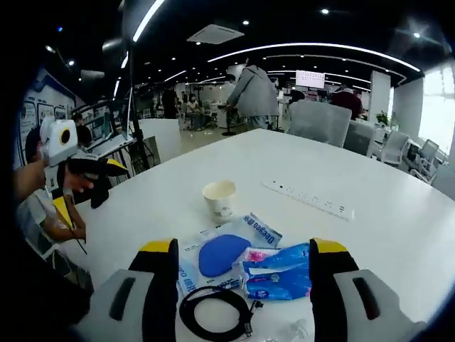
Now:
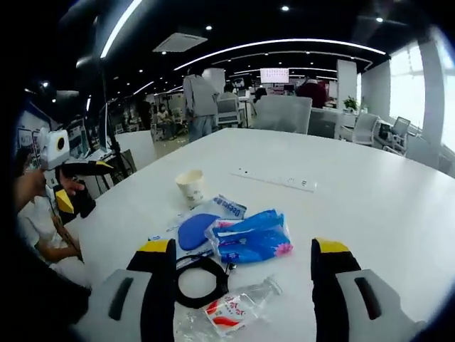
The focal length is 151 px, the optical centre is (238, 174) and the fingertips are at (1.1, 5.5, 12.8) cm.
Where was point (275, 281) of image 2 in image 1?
[303, 327]
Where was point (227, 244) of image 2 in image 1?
[257, 280]
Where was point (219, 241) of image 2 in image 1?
[248, 276]
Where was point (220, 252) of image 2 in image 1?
[248, 288]
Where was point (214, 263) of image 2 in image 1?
[238, 297]
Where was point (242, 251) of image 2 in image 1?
[272, 289]
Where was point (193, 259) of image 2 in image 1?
[214, 290]
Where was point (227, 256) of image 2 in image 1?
[255, 294]
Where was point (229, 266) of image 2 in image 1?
[256, 304]
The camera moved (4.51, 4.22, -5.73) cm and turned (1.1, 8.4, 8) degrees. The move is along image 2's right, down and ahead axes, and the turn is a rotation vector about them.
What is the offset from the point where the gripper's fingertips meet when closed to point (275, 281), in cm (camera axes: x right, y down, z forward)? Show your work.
In image 1: (303, 327)
Lens distortion: too large to triangulate
Depth by eye ~ 20.3 cm
Right of the camera ~ 6.3 cm
Down from the camera ~ 18.3 cm
From the fingertips = (right, down, depth) - fingertips = (6.3, 18.3, 20.3) - (1.1, 5.5, 12.8) = (5.2, 12.8, 7.5) cm
Between the fingers? no
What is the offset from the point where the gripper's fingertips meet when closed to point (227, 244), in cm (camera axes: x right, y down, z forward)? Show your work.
In image 1: (257, 280)
Lens distortion: too large to triangulate
Depth by eye ~ 25.1 cm
Right of the camera ~ -1.9 cm
Down from the camera ~ 12.6 cm
From the fingertips = (right, down, depth) - fingertips = (-1.9, 12.6, 25.1) - (1.1, 5.5, 12.8) = (-3.0, 7.1, 12.3) cm
Between the fingers? no
